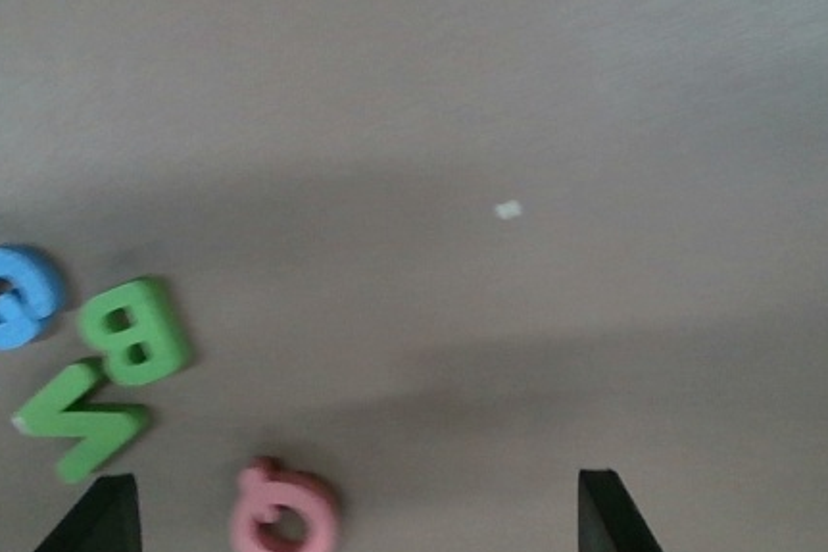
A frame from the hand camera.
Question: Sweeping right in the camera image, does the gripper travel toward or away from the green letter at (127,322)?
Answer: Away from.

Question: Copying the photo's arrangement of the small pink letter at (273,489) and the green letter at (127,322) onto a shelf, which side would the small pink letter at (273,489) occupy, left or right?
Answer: Right.

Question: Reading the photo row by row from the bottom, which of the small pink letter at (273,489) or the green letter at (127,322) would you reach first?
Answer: The small pink letter.

